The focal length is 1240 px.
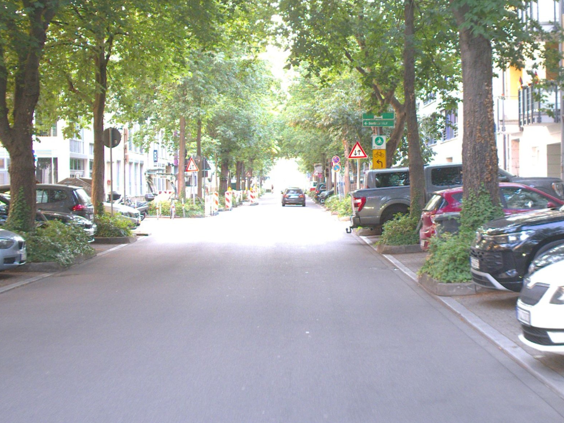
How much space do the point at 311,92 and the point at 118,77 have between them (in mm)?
28902

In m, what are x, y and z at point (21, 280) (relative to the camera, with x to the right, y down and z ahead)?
(-4.49, 1.18, 21.44)

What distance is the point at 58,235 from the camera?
25394 mm

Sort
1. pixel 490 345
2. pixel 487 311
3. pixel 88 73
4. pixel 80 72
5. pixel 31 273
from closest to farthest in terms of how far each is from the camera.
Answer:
pixel 490 345 < pixel 487 311 < pixel 31 273 < pixel 80 72 < pixel 88 73

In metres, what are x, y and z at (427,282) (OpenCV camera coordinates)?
(2.35, 1.13, 19.96)

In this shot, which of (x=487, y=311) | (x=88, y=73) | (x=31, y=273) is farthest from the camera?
(x=88, y=73)

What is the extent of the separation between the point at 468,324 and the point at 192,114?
4733 cm

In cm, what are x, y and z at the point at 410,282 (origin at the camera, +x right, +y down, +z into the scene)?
(207, 113, 1992)

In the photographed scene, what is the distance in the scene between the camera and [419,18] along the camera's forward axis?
1130 inches

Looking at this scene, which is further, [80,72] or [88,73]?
[88,73]

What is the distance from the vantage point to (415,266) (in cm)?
2385

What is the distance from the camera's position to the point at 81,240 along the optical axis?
2671 cm

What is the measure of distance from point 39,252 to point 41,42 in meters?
4.30

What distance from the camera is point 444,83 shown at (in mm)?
31461

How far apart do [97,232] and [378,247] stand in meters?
6.88

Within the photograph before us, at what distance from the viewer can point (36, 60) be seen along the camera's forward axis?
26.2 metres

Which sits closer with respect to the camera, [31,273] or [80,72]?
[31,273]

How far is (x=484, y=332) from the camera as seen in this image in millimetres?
13299

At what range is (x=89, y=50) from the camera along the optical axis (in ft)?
105

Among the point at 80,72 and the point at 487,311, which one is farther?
the point at 80,72

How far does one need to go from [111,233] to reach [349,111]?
59.4 feet

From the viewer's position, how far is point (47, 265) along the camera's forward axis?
78.8 feet

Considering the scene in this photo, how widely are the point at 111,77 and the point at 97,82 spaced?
3.36m
